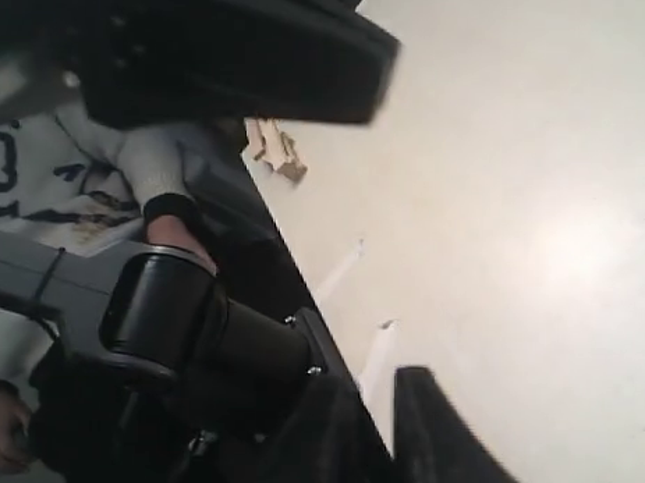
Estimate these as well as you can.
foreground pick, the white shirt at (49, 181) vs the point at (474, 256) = point at (474, 256)
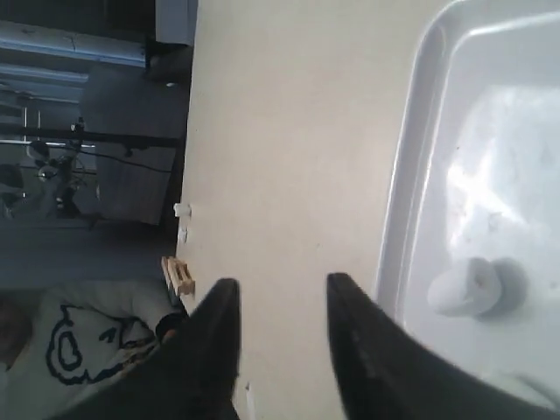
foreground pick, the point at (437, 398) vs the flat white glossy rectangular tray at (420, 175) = point at (437, 398)
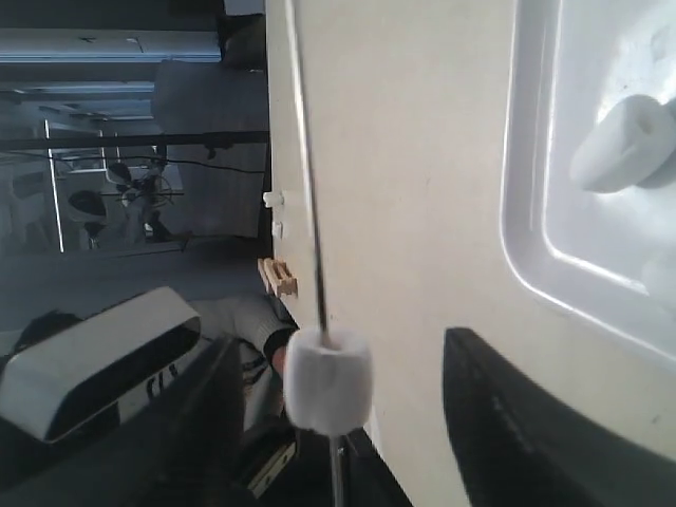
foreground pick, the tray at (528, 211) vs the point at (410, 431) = tray at (528, 211)
